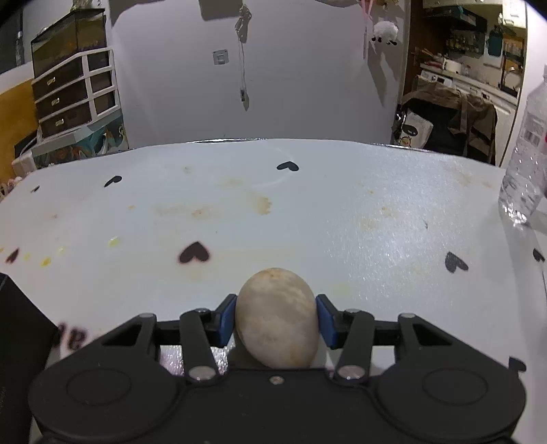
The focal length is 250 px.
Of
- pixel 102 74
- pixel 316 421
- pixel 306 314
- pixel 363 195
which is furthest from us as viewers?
pixel 102 74

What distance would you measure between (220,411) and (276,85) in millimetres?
953

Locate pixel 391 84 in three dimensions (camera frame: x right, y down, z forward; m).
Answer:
(0.416, -0.568, 0.751)

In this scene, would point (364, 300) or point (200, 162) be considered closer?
point (364, 300)

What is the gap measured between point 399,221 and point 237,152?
9.43 inches

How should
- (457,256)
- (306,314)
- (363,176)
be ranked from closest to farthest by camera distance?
(306,314), (457,256), (363,176)

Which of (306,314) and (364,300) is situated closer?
(306,314)

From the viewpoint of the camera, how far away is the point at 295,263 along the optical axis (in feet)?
0.647

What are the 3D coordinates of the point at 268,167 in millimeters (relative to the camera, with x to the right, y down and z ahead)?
(-13, -87, 312)

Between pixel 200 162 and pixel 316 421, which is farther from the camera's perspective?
pixel 200 162

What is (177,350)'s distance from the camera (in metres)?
0.137

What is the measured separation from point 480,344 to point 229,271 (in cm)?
20.4

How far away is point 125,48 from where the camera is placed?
655 mm

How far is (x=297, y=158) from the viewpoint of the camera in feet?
1.087

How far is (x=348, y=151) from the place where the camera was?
34.9 cm

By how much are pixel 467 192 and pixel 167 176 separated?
1.346ft

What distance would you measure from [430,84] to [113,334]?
39.78 inches

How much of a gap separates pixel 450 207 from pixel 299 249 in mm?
199

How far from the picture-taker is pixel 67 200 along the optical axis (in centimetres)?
28.4

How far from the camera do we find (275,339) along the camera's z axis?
114mm

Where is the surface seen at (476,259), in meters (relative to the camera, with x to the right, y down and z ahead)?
(0.192, 0.021, 0.191)

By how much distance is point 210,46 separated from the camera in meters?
0.696

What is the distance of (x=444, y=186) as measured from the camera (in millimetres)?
285
